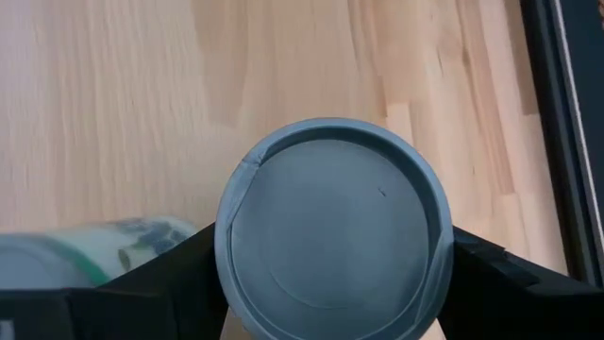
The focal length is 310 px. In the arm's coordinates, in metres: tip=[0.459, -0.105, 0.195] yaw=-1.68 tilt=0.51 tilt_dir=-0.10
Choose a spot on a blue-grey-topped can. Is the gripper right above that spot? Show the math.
Blue-grey-topped can: pixel (334, 240)
Spot straight below the gripper: (330, 224)
Error right in the picture: about 0.001 m
Error up in the picture: about -0.005 m
Picture right, in the arm's axes = (cos(yaw), sin(yaw)) = (cos(-1.68), sin(-1.68)) = (-0.109, -0.994)
Picture up, in the arm's axes = (-sin(yaw), cos(yaw)) = (0.994, -0.109)
Move = error right * picture right + error up * picture up = 0.001 * (-0.109, -0.994) + (-0.005) * (0.994, -0.109) = (-0.005, 0.000) m
Goal = tip + move = (0.459, -0.105) + (-0.005, 0.000) = (0.454, -0.105) m
Distance to move = sqrt((-0.005)^2 + 0.000^2) = 0.005 m
Lined up (within 0.02 m)? 0.005 < 0.02, so yes
